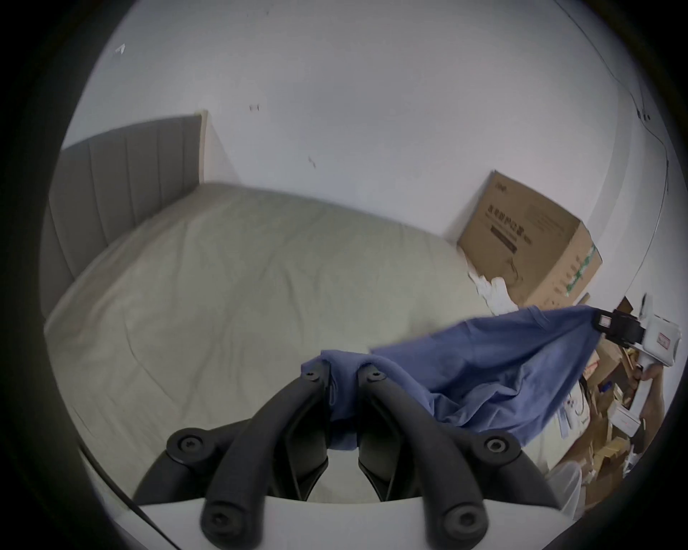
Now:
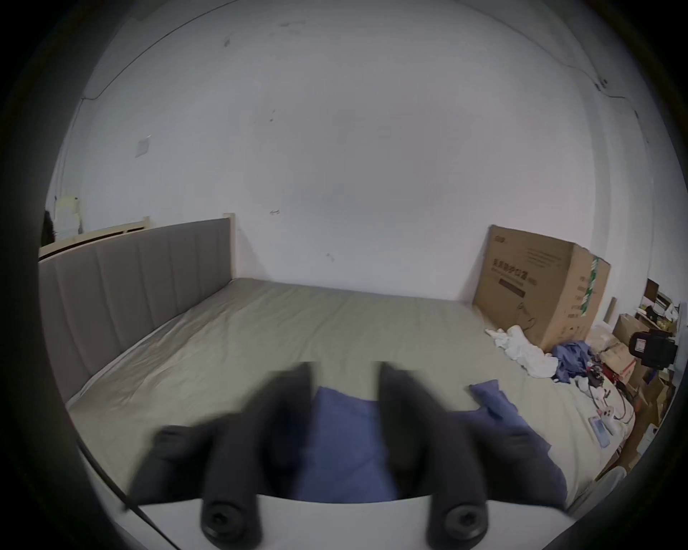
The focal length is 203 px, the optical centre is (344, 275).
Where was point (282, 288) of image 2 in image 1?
[253, 193]
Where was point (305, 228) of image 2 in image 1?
[287, 129]
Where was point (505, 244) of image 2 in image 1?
[505, 193]
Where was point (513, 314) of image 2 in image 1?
[499, 266]
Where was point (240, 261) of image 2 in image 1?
[209, 162]
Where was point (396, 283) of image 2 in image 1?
[381, 203]
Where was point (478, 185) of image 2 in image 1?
[492, 127]
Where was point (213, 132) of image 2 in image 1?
[197, 29]
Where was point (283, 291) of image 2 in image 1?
[254, 196]
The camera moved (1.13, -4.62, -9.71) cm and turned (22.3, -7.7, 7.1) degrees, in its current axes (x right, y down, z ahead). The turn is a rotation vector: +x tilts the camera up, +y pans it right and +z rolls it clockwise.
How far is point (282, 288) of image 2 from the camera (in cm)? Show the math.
Same point in image 1: (253, 193)
Lens distortion: too large to triangulate
Depth ≈ 103.5 cm
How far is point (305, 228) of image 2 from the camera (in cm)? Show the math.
Same point in image 1: (287, 129)
Lens distortion: too large to triangulate
Depth ≈ 106.0 cm
